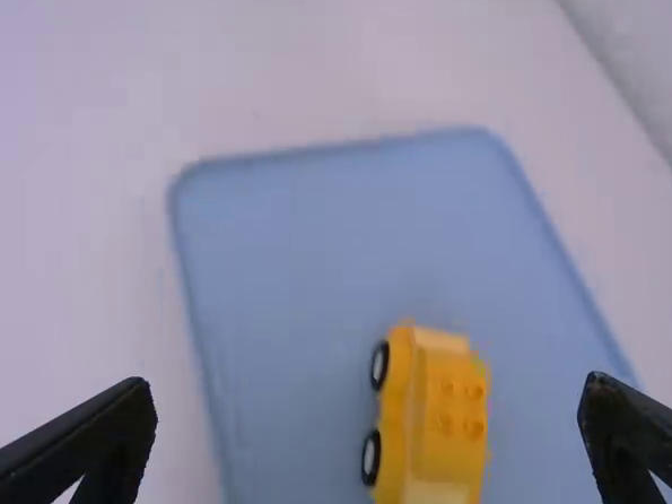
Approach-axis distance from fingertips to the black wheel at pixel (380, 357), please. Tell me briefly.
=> 5.1 in or so.
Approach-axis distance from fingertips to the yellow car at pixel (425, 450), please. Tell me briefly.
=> 2.6 in or so.
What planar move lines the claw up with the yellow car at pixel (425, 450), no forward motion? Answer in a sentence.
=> 1.1 in right and 3.9 in down should do it.
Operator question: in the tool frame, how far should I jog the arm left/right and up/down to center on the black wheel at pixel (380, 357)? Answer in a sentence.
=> To line the gripper up with the black wheel at pixel (380, 357) in its own frame, it should move 0.3 in right and 3.9 in down.
